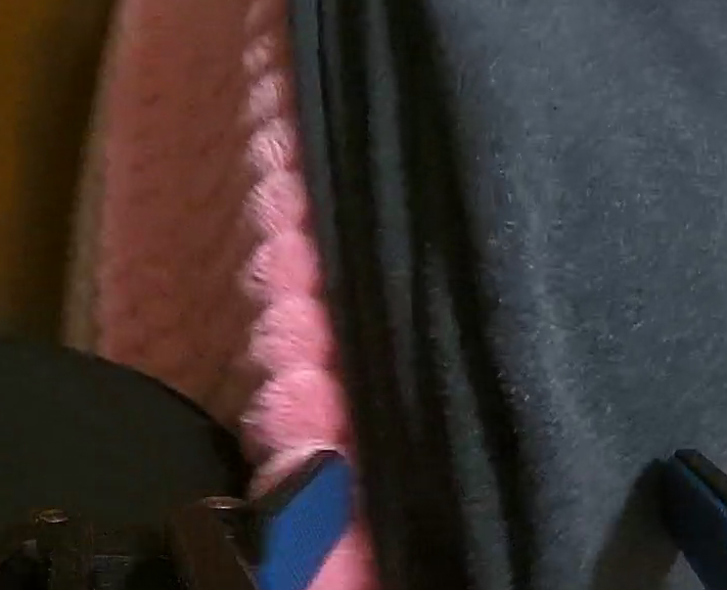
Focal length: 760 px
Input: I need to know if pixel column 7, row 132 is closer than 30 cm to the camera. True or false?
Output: False
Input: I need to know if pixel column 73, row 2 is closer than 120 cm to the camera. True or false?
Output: True
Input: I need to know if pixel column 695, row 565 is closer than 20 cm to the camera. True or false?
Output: True
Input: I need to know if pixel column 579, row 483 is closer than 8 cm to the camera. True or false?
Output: False
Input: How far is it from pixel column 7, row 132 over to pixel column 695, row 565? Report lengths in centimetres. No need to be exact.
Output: 82
